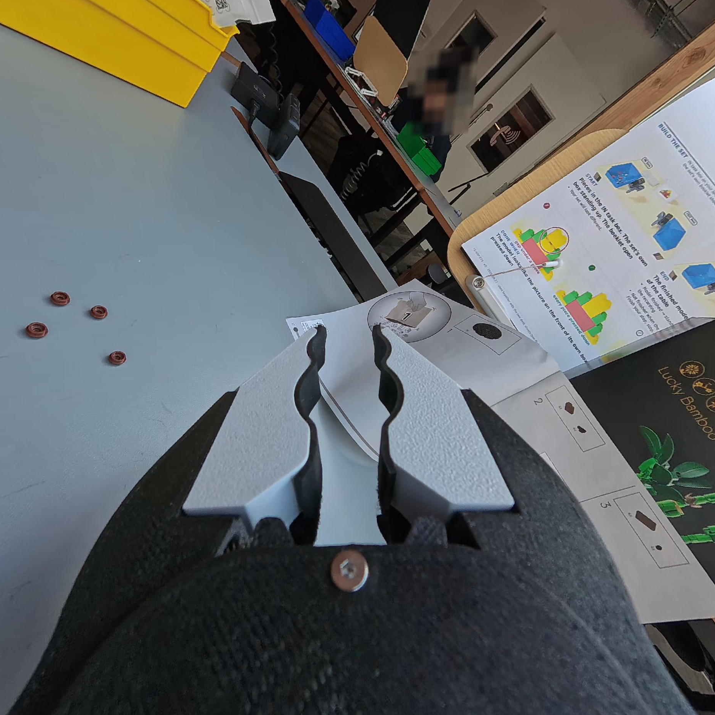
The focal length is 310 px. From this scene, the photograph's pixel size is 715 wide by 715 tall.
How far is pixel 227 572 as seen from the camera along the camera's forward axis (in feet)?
0.164

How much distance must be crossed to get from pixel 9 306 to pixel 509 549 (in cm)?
23.4

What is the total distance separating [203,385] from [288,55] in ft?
8.006

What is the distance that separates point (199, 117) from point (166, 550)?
48.8cm

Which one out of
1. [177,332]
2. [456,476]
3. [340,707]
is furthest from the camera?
[177,332]

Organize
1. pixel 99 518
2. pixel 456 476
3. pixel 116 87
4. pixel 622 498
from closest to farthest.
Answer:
pixel 456 476 < pixel 99 518 < pixel 622 498 < pixel 116 87

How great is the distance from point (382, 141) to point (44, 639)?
185.8 cm

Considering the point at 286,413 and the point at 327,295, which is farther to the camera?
the point at 327,295

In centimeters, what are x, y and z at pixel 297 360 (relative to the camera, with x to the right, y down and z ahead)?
(-2.1, 0.1, 10.7)

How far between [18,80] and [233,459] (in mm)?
349

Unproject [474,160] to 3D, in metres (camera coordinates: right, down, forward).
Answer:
(1.495, -2.513, 3.940)

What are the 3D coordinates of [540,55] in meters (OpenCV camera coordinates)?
(2.019, -3.330, 3.401)

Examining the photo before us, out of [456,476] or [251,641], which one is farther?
[456,476]

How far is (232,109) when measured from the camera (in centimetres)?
45.3

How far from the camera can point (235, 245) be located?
0.997 ft

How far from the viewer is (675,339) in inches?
8.85

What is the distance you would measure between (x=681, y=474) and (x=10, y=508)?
39.0 cm

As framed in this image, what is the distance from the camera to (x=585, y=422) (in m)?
0.256

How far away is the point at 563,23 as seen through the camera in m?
3.250

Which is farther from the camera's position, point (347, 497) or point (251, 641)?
point (347, 497)

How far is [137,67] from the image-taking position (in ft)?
0.989

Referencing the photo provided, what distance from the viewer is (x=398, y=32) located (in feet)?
4.906

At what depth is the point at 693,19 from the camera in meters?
2.743
